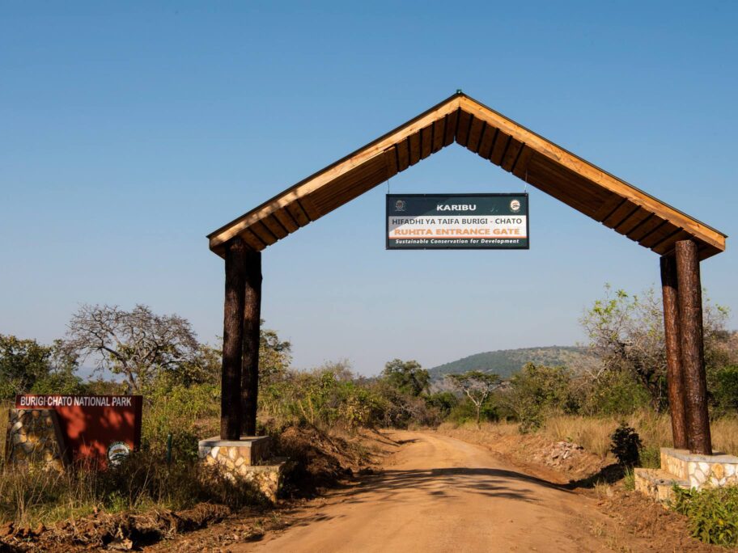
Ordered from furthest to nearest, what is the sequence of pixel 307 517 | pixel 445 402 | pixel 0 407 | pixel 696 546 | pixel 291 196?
pixel 445 402, pixel 0 407, pixel 291 196, pixel 307 517, pixel 696 546

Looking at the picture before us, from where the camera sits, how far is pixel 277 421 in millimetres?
17791

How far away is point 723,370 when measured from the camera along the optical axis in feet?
70.0

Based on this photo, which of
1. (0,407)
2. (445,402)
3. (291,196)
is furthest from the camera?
(445,402)

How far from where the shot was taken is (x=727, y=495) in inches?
391

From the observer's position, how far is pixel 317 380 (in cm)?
2769

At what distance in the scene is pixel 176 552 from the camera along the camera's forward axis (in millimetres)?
7788

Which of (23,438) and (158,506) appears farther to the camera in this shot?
(23,438)

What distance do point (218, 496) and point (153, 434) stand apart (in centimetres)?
377

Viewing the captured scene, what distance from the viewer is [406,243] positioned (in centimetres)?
1242

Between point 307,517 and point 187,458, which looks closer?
point 307,517

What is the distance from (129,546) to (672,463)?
27.8ft

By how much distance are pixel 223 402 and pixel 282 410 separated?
8.37m

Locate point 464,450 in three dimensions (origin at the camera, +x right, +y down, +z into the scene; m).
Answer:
(3.00, 5.46, 21.51)

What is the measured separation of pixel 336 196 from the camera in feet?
41.8

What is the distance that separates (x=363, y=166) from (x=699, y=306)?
6.02 meters

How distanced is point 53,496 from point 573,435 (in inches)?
610

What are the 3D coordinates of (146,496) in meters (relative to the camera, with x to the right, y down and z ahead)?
(-3.10, 3.07, 9.53)

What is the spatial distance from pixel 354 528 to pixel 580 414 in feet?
68.1

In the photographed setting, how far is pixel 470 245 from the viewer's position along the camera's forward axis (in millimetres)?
12346

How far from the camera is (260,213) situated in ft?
39.1

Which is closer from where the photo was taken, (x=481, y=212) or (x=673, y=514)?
(x=673, y=514)

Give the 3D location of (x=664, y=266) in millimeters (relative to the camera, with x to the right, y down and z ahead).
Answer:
(5325, -184, 12411)
